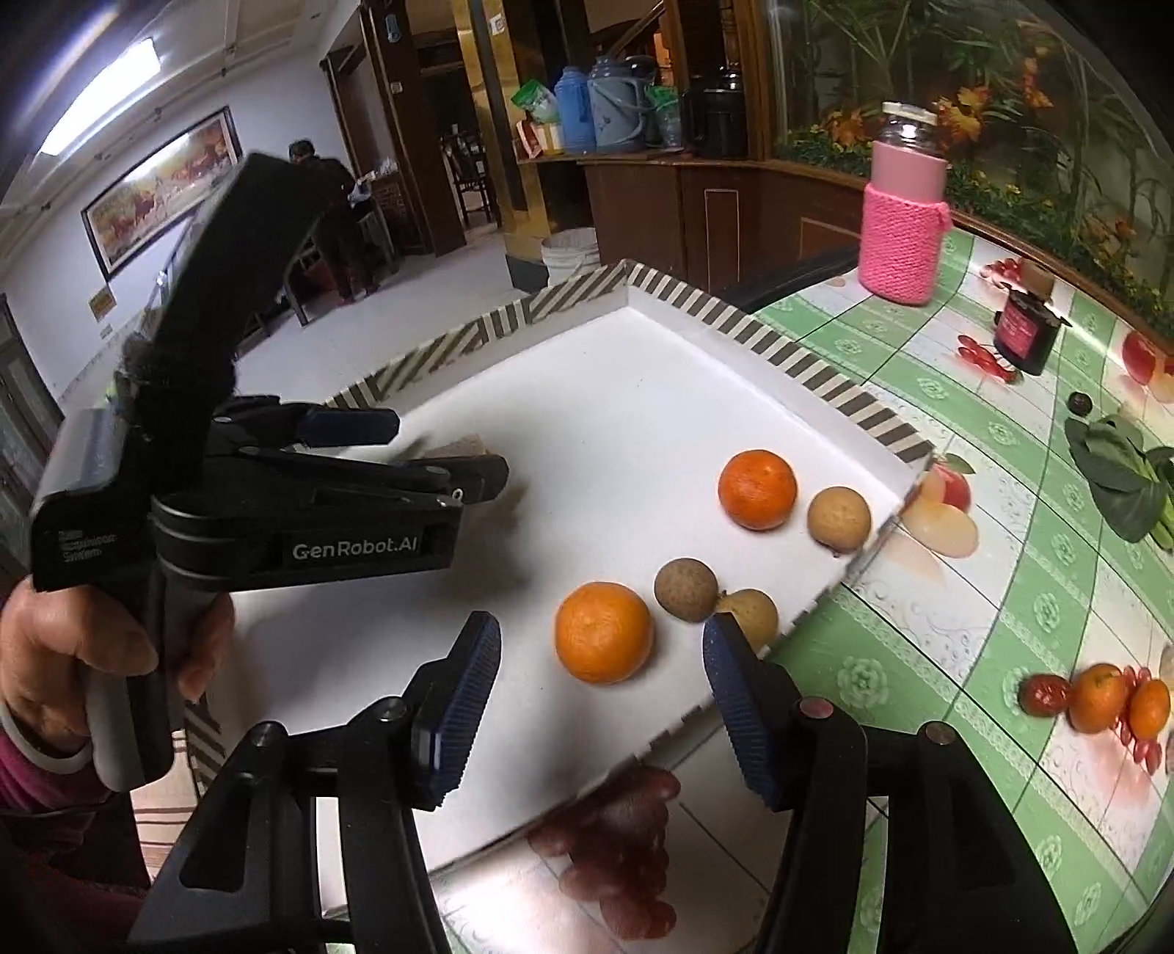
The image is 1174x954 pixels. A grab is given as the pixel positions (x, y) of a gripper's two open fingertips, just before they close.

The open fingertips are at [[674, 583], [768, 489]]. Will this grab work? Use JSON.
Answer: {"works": false, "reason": "finger_hits_object"}

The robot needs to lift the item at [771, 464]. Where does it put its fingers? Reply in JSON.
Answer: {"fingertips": [[739, 445], [770, 578]]}

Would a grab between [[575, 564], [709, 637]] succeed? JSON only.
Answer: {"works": false, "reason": "slips"}

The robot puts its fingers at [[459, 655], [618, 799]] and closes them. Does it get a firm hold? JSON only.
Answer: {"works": false, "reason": "misses"}

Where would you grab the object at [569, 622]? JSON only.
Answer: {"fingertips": [[531, 664], [681, 623]]}

